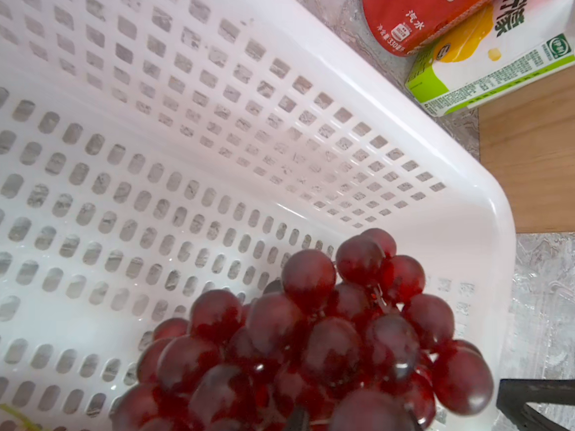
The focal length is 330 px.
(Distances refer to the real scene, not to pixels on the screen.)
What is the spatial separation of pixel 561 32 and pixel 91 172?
26.6 centimetres

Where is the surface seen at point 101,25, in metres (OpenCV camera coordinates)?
(-0.070, -0.068, 0.150)

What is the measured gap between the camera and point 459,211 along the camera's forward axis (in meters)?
0.17

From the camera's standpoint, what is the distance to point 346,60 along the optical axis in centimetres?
12.9

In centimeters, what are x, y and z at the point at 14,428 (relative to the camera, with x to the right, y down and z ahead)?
(-11.8, 8.9, 17.0)

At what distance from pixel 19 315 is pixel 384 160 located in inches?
7.11

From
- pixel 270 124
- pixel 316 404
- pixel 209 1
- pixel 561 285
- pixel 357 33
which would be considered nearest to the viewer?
pixel 316 404

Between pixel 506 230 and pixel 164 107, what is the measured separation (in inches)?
7.30

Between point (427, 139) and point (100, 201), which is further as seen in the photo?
point (100, 201)

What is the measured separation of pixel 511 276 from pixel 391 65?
0.19 m

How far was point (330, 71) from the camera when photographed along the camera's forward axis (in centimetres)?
13.0

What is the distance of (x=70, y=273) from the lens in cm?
18.3

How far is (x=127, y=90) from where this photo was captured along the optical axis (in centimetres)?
17.9

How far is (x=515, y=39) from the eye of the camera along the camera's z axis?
7.43 inches

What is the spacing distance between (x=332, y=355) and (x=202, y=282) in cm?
13.1

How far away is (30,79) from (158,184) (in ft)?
0.22

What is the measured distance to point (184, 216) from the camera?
0.20 meters

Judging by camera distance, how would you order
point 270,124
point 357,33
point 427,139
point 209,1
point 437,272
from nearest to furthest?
1. point 209,1
2. point 427,139
3. point 270,124
4. point 437,272
5. point 357,33

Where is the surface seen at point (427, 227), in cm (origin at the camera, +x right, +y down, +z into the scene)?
(8.6, 0.7, 19.2)

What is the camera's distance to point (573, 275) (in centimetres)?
36.0

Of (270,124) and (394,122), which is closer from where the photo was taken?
(394,122)

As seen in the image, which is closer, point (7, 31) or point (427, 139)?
point (427, 139)

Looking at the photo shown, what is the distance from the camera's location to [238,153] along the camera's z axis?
0.636 ft
